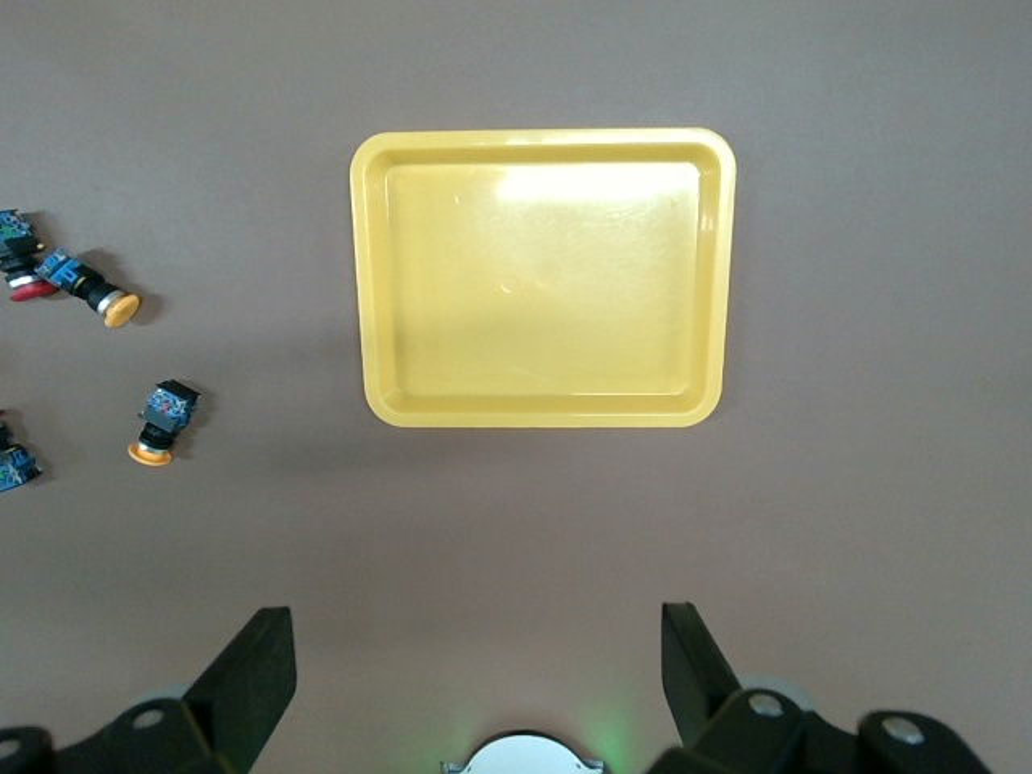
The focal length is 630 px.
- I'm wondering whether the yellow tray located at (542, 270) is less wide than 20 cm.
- no
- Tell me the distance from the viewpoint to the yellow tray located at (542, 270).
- 58.2 cm
